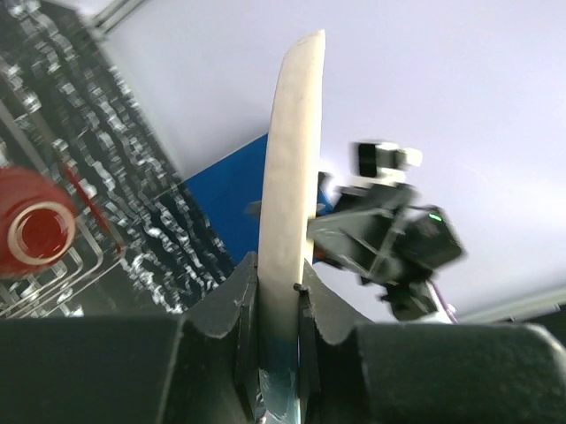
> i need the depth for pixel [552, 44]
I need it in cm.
64.3 cm.
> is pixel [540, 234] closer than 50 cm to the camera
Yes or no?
No.
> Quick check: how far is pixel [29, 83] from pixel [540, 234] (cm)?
102.7 cm.
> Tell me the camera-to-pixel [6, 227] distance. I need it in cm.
30.6 cm.
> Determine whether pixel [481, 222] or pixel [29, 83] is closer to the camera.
Pixel [29, 83].
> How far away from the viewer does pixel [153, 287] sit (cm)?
57.3 cm.
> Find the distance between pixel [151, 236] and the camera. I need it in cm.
62.1 cm.
